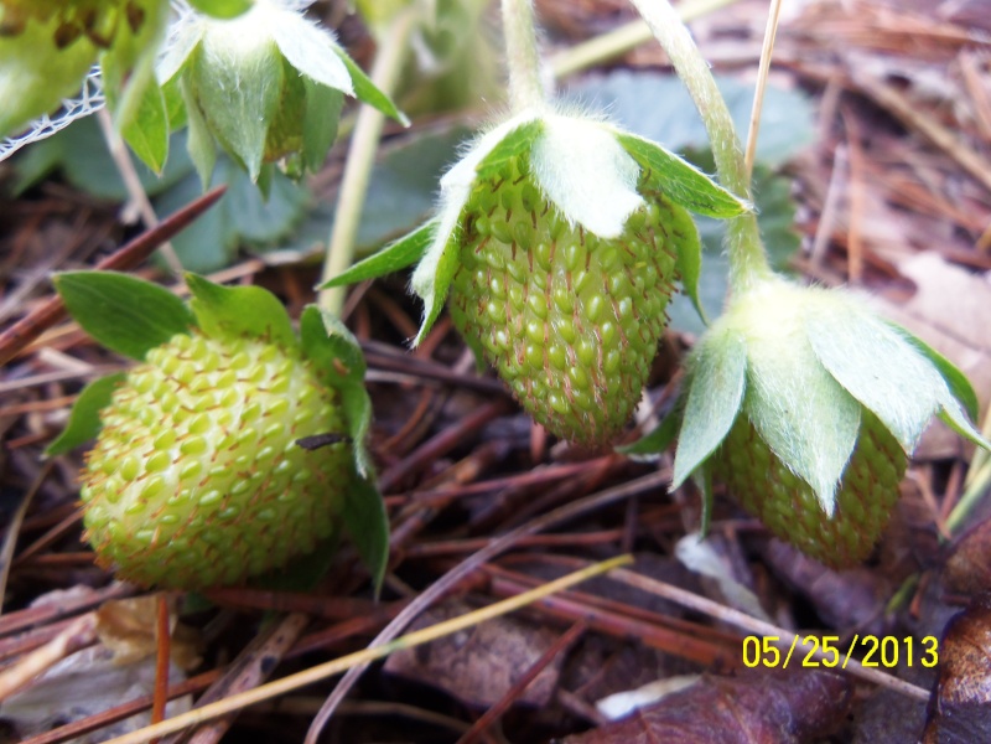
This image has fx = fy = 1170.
The fuzzy stem seen at <363, 160> is approximately 0.1 inches in width.
In reality, the green strawberry with hairy calyx seen at <563, 261> is 0.8 inches wide.
The distance from the green sepal seen at <800, 409> to the fuzzy stem seen at <363, 160> is 2.1 inches.
The overall length of the green sepal seen at <800, 409> works out to 0.6 inches.
